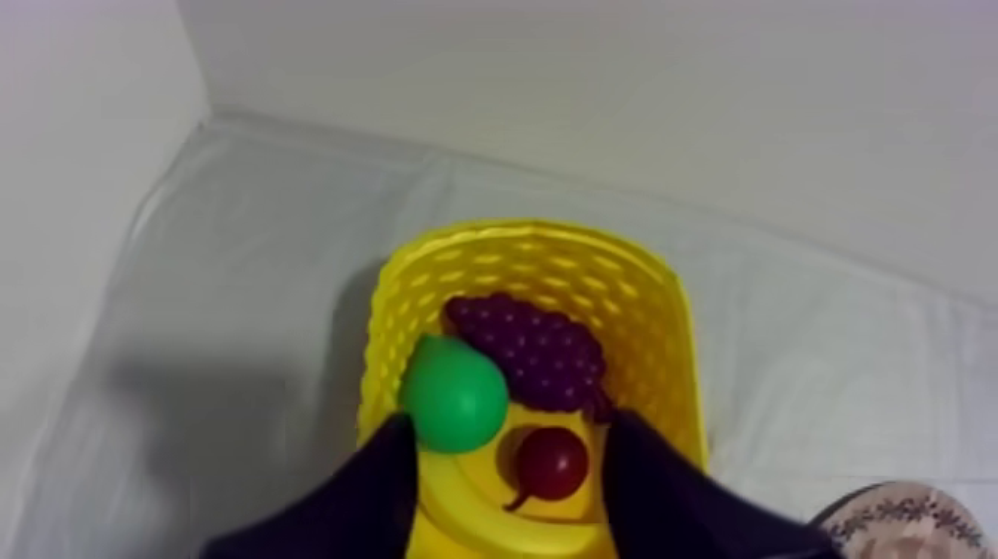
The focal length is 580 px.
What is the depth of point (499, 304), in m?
0.408
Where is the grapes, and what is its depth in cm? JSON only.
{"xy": [535, 350], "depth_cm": 39.3}
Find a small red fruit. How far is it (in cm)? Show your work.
Position in the image: (553, 460)
Edge pixels: (513, 469), (587, 469)
Size in the image = 587 - 513 = 74 px
Physical size ≈ 5.0 cm
Depth = focal length * physical size / size in the image = 580 * 5.0 / 74 = 39.2 cm
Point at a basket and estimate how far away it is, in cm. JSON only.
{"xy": [655, 320], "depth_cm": 37.8}
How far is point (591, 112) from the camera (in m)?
0.474
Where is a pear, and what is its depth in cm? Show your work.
Position in the image: (452, 396)
Edge pixels: (436, 453), (471, 347)
Size in the image = sqrt((471 - 436)^2 + (453 - 347)^2) = 112 px
Physical size ≈ 7.2 cm
Depth = focal length * physical size / size in the image = 580 * 7.2 / 112 = 37.3 cm
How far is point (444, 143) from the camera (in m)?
0.527
